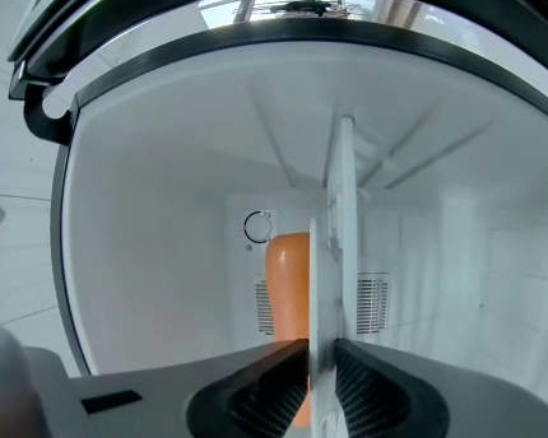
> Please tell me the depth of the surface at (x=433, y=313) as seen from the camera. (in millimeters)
Roughly 199mm from the viewpoint.
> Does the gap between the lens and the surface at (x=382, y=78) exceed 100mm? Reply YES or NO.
NO.
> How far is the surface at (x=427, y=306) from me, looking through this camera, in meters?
Depth: 0.204m.
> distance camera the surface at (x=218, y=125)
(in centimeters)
Roughly 10.7cm.
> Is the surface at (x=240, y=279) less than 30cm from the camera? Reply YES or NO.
YES.
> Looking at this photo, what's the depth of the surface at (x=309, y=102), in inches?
3.4in.
